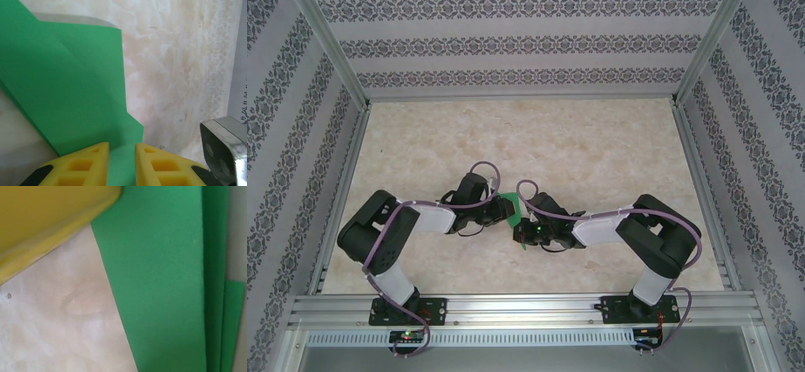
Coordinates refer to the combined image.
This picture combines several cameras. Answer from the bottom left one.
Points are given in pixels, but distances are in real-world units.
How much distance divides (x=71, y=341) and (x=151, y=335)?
0.047m

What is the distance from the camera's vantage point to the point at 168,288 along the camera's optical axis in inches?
2.92

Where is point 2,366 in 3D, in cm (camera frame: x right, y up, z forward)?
(-7.5, -5.4, 16.8)

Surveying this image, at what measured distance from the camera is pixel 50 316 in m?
0.124

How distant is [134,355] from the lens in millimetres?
87

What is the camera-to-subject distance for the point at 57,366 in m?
0.125

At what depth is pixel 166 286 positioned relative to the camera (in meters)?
0.075

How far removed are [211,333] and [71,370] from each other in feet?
0.235

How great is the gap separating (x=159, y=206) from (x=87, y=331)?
58 millimetres

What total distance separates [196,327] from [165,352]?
13 millimetres

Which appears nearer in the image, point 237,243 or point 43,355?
point 237,243

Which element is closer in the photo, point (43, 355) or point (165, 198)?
point (165, 198)

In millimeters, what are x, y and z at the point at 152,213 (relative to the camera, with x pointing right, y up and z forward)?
(8, 18, 75)

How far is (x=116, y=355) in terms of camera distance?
98 millimetres

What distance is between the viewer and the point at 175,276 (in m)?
0.072

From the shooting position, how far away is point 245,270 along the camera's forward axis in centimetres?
6.5

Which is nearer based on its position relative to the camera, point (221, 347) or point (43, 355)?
point (221, 347)

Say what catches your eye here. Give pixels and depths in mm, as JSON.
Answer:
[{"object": "paper", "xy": [171, 265], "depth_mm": 73}]
